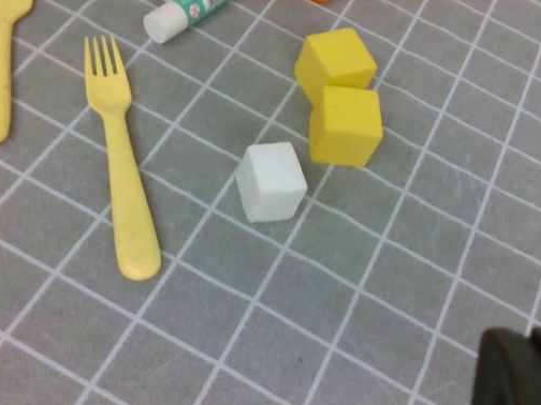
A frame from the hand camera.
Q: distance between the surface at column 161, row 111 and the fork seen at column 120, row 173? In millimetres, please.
I'd say 60 mm.
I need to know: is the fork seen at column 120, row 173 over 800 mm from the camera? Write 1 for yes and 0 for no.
0
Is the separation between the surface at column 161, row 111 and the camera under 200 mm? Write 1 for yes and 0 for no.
0
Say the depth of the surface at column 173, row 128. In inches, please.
About 16.2 in.
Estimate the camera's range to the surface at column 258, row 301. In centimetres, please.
Roughly 36.7 cm from the viewpoint.
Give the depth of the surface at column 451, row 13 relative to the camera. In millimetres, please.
It's about 539 mm away.
